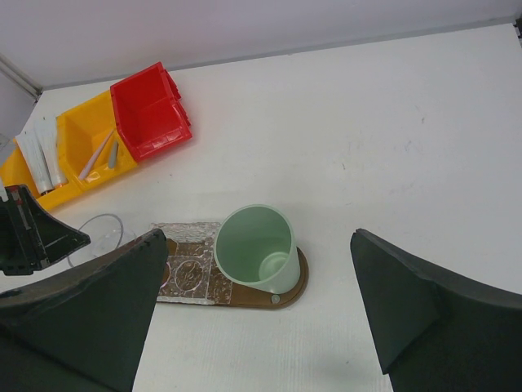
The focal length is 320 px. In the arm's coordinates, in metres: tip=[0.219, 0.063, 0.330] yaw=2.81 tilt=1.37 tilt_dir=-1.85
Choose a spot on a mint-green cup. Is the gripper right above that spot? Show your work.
Mint-green cup: at (253, 246)
Where the gripper would land: (322, 319)
Gap right in the image ≈ -0.073 m
Gap up in the image ≈ 0.082 m
Image right, in the arm's axes = (cos(yaw), sin(yaw)) = (cos(2.81), sin(2.81)) = (-0.946, 0.326)
Image up, in the arm's axes = (-sin(yaw), cos(yaw)) = (-0.326, -0.946)
Move = gap right × image right + gap up × image up = -0.073 × (-0.946, 0.326) + 0.082 × (-0.326, -0.946) = (0.042, -0.101) m
Target = tip + move = (0.219, 0.063) + (0.042, -0.101) = (0.261, -0.038) m
Distance to move = √(0.042² + (-0.101)²) = 0.109 m
Lined up (within 0.02 m)? 0.109 ≥ 0.02, so no
